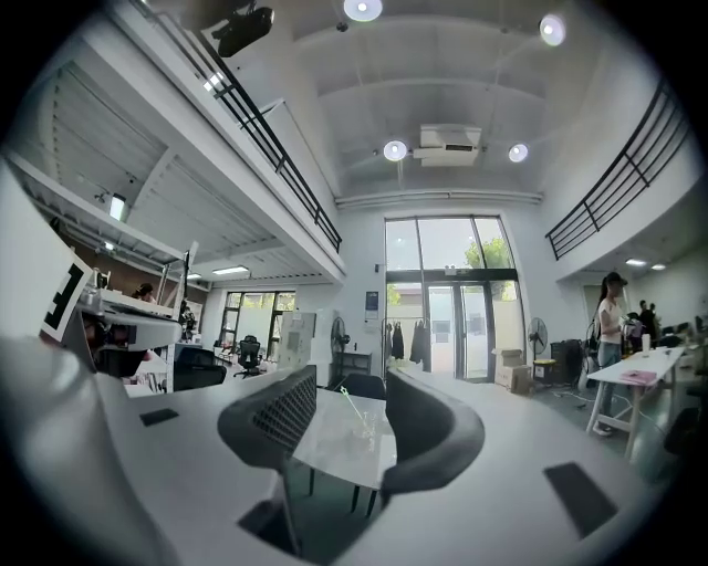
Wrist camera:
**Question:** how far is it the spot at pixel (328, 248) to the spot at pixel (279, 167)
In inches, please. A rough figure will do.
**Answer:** About 64 inches.

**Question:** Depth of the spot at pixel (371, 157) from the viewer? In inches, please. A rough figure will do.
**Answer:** About 157 inches.

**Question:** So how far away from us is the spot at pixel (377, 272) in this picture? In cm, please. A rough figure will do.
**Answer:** About 404 centimetres.

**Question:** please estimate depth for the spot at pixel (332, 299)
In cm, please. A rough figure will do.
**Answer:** About 414 centimetres.

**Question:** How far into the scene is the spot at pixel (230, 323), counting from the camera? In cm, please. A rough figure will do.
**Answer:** About 516 centimetres.

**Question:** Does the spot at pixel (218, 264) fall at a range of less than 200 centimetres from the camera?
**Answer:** No.

